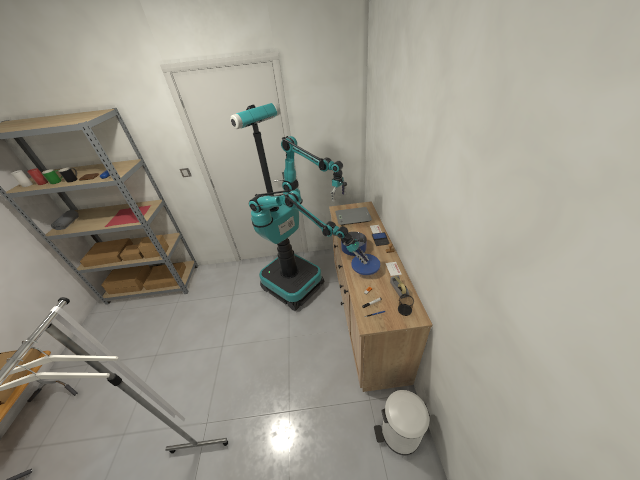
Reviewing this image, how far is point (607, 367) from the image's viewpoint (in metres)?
0.586

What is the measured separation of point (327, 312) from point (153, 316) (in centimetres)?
179.5

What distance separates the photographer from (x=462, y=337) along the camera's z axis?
119.5 cm

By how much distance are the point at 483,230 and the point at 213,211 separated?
2571 mm

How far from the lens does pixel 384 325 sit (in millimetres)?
1523

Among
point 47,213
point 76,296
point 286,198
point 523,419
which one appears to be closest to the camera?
point 523,419

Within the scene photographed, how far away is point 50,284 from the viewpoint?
246.2cm

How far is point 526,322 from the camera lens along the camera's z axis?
2.639 feet

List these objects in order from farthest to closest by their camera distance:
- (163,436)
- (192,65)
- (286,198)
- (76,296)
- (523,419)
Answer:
(76,296) → (192,65) → (163,436) → (286,198) → (523,419)

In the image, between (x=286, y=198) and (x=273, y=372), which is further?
(x=273, y=372)

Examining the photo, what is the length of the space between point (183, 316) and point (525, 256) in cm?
285.8

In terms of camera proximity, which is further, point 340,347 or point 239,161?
point 239,161

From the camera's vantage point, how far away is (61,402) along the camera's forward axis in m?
2.128

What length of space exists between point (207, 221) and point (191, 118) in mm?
1061

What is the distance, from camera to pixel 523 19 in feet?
2.243

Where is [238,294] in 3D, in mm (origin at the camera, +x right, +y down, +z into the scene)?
(-880, 589, 2860)

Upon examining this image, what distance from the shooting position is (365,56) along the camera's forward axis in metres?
2.110

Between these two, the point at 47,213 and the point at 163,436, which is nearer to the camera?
the point at 163,436

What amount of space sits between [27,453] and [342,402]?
7.403 feet

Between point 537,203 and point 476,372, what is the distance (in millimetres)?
775

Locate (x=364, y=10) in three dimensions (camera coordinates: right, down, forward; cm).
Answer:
(32.5, -167.8, 193.6)

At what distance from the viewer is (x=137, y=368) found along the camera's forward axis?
229.8cm

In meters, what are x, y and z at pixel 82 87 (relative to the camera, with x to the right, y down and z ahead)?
(-1.846, -1.185, 2.058)
